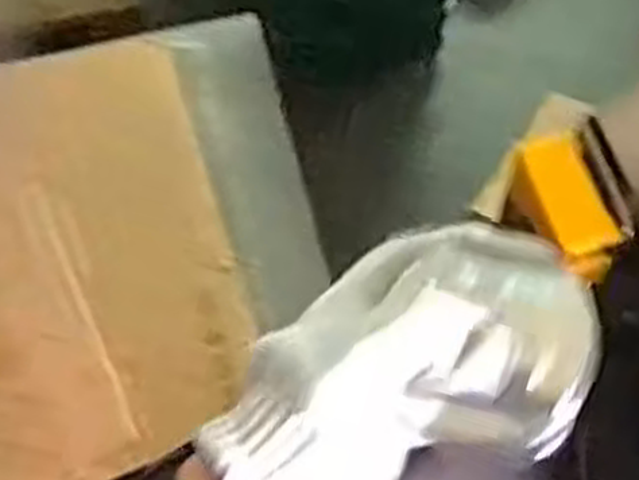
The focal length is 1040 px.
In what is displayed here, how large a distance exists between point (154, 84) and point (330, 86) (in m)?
0.864

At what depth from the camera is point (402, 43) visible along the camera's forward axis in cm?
169.4

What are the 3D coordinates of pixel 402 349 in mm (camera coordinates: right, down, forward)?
(31, 41, 384)

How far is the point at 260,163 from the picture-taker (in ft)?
2.335

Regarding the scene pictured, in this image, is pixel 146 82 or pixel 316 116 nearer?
pixel 146 82

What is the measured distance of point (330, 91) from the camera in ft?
5.239

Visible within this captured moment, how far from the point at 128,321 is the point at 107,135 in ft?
0.484

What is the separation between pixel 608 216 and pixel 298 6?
1013 mm

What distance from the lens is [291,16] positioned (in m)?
1.500

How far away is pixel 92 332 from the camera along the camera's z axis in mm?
631

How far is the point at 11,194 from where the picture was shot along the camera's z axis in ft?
2.209

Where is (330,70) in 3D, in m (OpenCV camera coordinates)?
(0.017, -0.251, 1.578)

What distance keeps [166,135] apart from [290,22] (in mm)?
812

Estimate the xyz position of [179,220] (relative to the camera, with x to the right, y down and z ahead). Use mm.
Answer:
(-91, -12, 684)

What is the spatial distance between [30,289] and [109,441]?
112 millimetres

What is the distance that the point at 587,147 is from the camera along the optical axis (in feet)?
1.857

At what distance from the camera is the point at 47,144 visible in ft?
2.291

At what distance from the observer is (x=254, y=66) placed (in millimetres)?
742

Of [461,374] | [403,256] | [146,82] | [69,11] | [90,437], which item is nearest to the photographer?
[461,374]

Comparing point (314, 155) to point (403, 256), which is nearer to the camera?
point (403, 256)

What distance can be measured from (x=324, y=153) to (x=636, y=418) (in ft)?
3.222

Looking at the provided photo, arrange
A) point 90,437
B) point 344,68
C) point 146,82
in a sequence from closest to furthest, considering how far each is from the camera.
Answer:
point 90,437, point 146,82, point 344,68

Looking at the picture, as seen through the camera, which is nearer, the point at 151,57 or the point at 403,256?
the point at 403,256
